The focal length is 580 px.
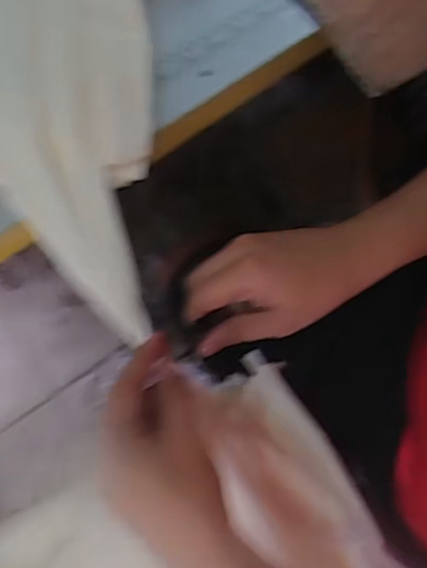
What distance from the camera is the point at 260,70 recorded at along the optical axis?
460mm

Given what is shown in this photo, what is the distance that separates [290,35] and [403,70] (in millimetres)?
95

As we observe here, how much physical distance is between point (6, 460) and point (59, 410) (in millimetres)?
118

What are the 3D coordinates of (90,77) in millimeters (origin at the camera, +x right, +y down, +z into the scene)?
(-99, -168, 471)

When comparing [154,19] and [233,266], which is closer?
[233,266]

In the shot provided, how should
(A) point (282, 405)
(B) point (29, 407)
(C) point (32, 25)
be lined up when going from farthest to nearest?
(B) point (29, 407)
(A) point (282, 405)
(C) point (32, 25)

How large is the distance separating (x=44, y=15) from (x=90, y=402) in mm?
768

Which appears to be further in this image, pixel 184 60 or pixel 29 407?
pixel 29 407

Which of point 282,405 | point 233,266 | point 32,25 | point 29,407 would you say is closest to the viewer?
point 233,266

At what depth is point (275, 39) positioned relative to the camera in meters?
0.460

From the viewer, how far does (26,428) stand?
110.9 centimetres

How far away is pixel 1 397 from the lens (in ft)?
3.754

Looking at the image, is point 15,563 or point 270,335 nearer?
point 270,335

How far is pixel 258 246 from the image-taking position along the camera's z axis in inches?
15.81

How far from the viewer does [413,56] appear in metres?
0.449

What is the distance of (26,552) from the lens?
518 mm

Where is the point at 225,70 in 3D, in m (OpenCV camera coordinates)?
(0.010, -0.171, 0.456)

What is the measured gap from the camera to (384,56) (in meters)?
0.449

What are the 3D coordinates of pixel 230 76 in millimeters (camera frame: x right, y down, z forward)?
(13, -166, 454)

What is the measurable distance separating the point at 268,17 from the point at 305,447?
35.9cm

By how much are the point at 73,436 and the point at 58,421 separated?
5.4 centimetres

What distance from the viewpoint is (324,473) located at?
0.484 m

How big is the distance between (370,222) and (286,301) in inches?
3.80
